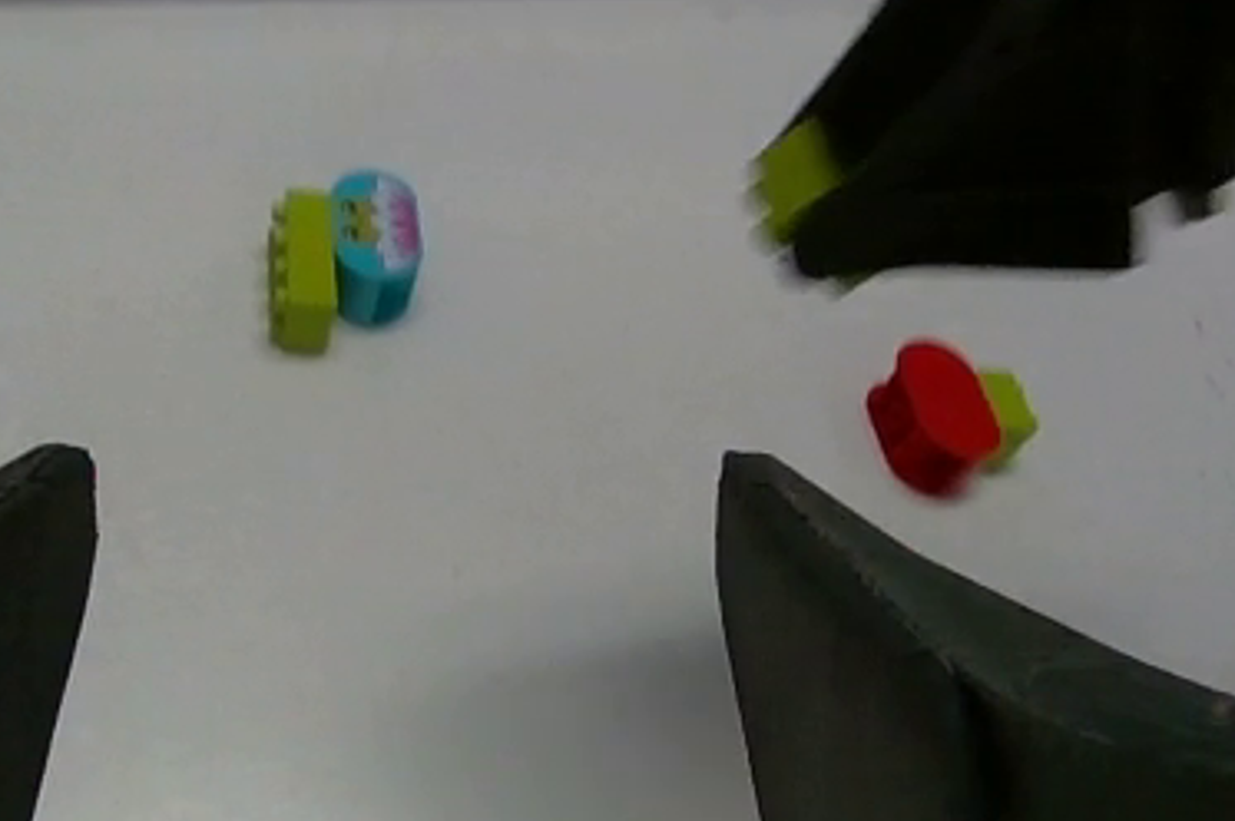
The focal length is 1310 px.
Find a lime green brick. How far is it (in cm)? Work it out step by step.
Pixel: (306, 256)
Edge pixels: (302, 190), (302, 352)
Apparent size = 352 - 190 = 162 px
True size ~ 7.1 cm
Distance = focal length * true size / apparent size = 1310 * 7.1 / 162 = 57.4 cm
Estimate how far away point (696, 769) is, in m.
0.457
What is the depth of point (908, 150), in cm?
29.9
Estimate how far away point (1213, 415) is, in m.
0.635
